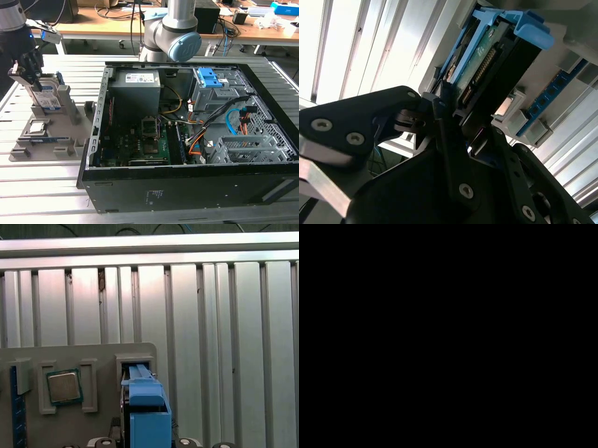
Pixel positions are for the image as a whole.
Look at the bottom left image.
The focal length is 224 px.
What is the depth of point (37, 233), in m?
1.10
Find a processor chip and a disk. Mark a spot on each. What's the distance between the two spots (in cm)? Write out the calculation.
Processor chip: pixel (64, 387), depth ≈ 24.7 cm
Disk: pixel (147, 426), depth ≈ 11.0 cm
Gap across the image ≈ 8.0 cm
Depth gap = 24.7 − 11.0 = 13.7 cm
Total distance = √(gap across the image² + depth gap²) = √(8.0² + 13.7²) = 15.9 cm
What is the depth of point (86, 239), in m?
0.27
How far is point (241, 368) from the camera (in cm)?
27.6
